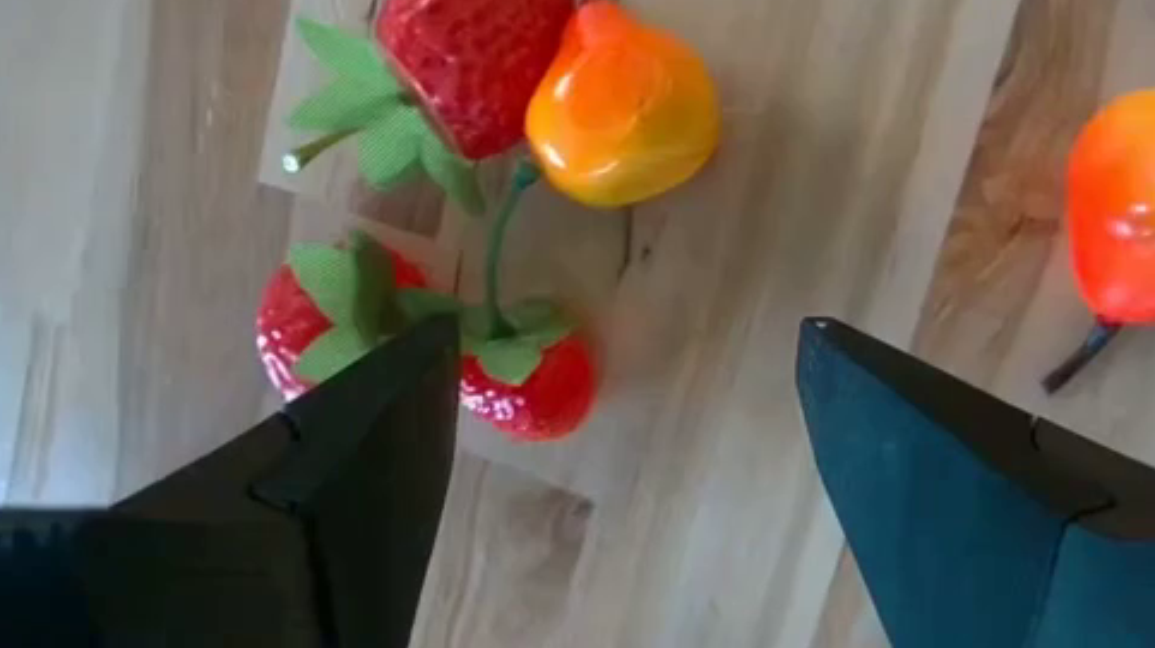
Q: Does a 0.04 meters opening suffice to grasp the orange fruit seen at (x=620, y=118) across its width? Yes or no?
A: yes
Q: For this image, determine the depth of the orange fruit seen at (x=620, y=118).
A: Looks like 11.3 centimeters.
